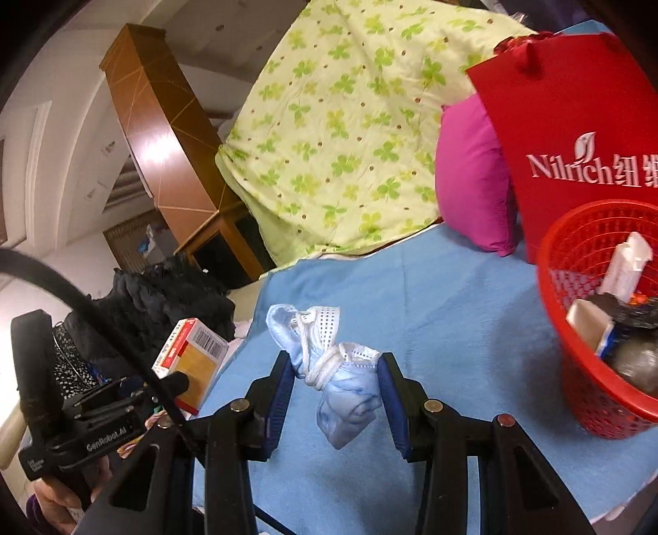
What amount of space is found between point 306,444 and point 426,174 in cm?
97.8

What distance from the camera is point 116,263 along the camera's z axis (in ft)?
10.344

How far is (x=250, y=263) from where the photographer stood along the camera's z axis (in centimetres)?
120.9

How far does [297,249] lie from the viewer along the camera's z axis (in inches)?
49.19

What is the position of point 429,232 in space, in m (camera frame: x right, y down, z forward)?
(0.308, -0.183, 0.750)

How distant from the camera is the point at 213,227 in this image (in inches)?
43.83

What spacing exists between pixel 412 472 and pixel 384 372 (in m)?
0.175

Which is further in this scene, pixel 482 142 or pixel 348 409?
pixel 482 142

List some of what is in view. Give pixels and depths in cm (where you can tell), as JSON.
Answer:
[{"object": "red plastic lattice basket", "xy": [576, 264]}, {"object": "crumpled pale blue face mask", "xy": [329, 371], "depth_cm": 11.9}]

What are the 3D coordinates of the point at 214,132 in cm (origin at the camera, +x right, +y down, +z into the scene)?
(-71.7, -95.2, 119.4)

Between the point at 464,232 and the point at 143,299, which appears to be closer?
the point at 464,232

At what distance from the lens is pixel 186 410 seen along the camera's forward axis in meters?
0.179

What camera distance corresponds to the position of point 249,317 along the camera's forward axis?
0.910 meters

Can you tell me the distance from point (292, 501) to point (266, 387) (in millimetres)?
243

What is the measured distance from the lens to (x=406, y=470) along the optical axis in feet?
0.651

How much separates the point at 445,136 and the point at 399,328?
51.1 centimetres

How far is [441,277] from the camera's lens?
47.1 centimetres

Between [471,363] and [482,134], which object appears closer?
[471,363]
